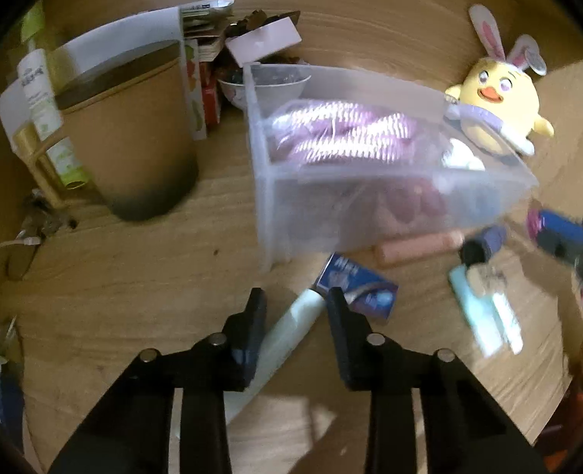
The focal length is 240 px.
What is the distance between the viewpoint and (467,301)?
12.5 cm

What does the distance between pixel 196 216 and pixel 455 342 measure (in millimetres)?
203

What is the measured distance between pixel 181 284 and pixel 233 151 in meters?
0.135

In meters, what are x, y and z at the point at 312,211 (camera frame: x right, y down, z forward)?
(0.009, -0.011, 0.101)

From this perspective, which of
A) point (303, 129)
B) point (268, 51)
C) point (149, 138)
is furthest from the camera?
point (268, 51)

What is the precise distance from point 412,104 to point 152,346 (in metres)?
0.329

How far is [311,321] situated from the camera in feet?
0.391

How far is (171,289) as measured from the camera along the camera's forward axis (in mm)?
129

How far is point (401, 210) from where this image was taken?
0.119 meters

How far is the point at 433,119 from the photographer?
0.237m

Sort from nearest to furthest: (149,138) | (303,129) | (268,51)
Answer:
1. (303,129)
2. (149,138)
3. (268,51)

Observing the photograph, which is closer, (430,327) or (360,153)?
(360,153)

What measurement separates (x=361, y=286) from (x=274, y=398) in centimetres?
8.0

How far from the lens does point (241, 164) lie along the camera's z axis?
0.650ft

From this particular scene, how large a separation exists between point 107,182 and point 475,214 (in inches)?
10.72

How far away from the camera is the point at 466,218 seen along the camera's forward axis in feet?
0.499

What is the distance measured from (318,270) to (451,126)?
0.286 meters

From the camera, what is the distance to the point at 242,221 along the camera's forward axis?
6.38 inches

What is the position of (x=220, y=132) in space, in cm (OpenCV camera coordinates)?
(-7.6, -11.0, 22.6)

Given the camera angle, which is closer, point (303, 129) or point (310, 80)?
point (303, 129)

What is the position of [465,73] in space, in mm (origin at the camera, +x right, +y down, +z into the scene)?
(325, -308, 269)

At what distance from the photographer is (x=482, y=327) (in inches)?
4.54
